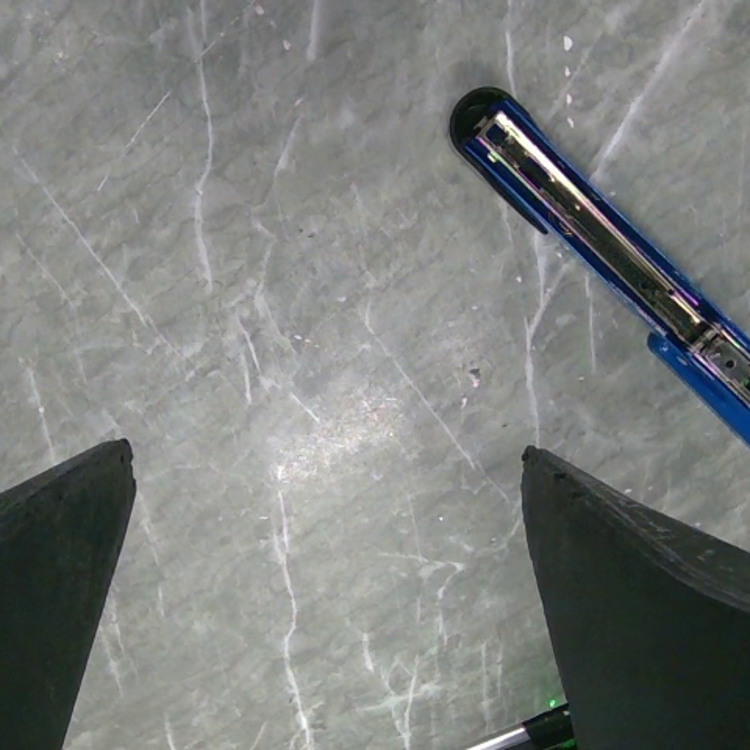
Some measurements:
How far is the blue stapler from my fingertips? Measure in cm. 19.5
